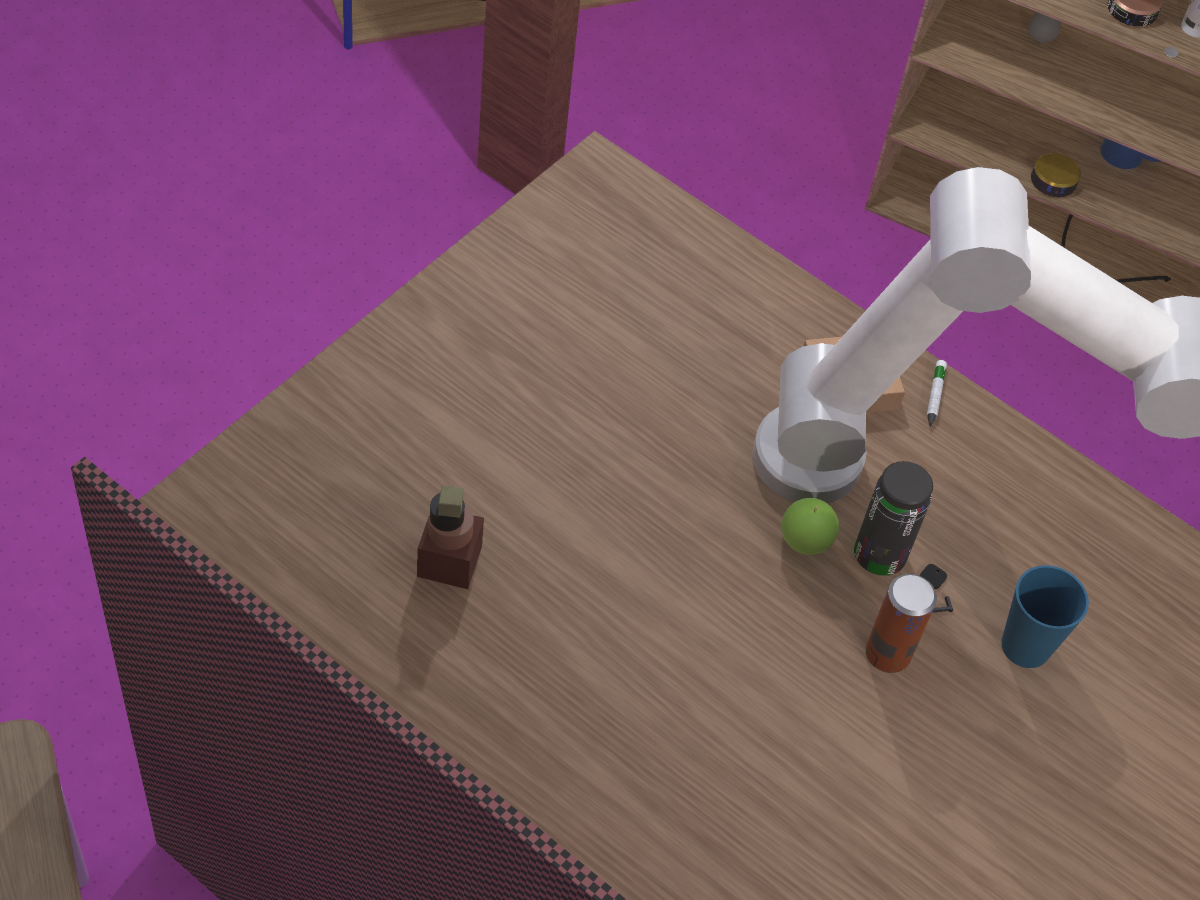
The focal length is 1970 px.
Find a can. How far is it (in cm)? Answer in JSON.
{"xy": [900, 623], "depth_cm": 212.7}
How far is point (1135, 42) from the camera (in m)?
3.244
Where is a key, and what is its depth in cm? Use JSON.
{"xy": [934, 575], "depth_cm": 229.3}
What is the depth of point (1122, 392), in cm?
358.5
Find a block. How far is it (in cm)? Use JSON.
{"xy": [450, 501], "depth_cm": 213.6}
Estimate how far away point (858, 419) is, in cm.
224.0
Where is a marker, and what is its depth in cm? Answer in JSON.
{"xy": [936, 391], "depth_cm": 244.0}
